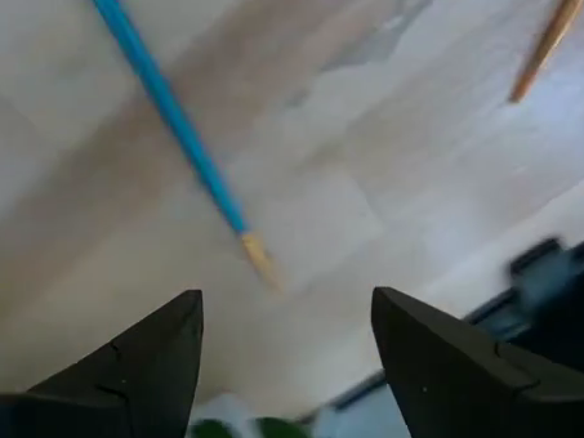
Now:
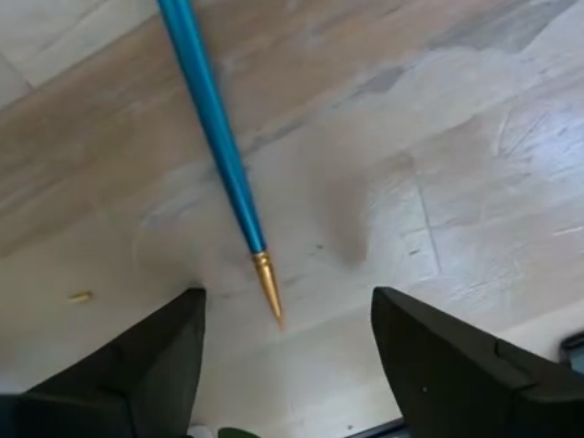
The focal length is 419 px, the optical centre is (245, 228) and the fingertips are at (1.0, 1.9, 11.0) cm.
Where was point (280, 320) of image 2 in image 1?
[273, 286]
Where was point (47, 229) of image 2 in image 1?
[98, 239]
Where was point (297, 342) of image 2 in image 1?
[289, 303]
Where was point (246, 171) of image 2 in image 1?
[223, 175]
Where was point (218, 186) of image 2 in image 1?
[204, 190]
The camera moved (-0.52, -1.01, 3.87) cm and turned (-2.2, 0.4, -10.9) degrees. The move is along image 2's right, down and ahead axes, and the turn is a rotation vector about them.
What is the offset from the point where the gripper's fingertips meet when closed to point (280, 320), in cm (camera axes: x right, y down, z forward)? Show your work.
Same point in image 1: (273, 286)
Lens distortion: small
With the camera's turn undone = (273, 286) rotated by (2.2, -0.4, 10.9) degrees = (260, 274)
Shift in y = 274 - 320 = -46 px
Pixels from centre = 274 - 228 = 46 px
Depth = (focal length * move down - pixels from centre * move ahead) / shift = (419 * (-1.01) - 46 * 3.87) / (-46) = (-423.19 - 178.02) / (-46) = -601.21 / (-46) = 13.1 cm
Right of the camera = (x - centre x) * depth / focal length = (280 - 245) * 13.1 / 419 = 1.1 cm
Down from the camera = (y - centre y) * depth / focal length = (320 - 228) * 13.1 / 419 = 2.9 cm
Offset = (right, down, depth) - fingertips = (1.1, 2.9, 13.1) - (1.0, 1.9, 11.0) = (0.1, 1.0, 2.1) cm
Between the fingers? no
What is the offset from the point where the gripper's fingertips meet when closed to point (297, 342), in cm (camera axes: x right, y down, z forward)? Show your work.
Same point in image 1: (289, 303)
Lens distortion: small
With the camera's turn undone = (289, 303) rotated by (2.2, -0.4, 10.9) degrees = (272, 293)
Shift in y = 293 - 342 = -49 px
Pixels from centre = 293 - 228 = 65 px
Depth = (focal length * move down - pixels from centre * move ahead) / shift = (419 * (-1.01) - 65 * 3.87) / (-49) = (-423.19 - 251.55) / (-49) = -674.74 / (-49) = 13.8 cm
Right of the camera = (x - centre x) * depth / focal length = (297 - 245) * 13.8 / 419 = 1.7 cm
Down from the camera = (y - centre y) * depth / focal length = (342 - 228) * 13.8 / 419 = 3.8 cm
Offset = (right, down, depth) - fingertips = (1.7, 3.8, 13.8) - (1.0, 1.9, 11.0) = (0.7, 1.9, 2.8) cm
Between the fingers? no
